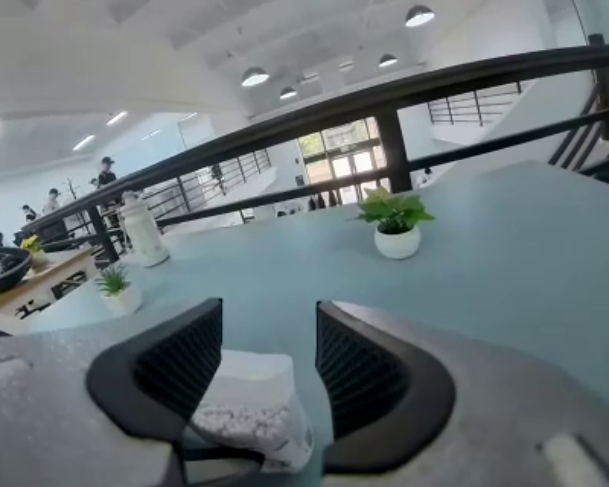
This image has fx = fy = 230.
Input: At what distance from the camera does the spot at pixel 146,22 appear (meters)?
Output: 2.04
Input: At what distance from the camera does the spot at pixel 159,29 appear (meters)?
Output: 2.33
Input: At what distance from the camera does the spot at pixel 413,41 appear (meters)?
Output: 4.12
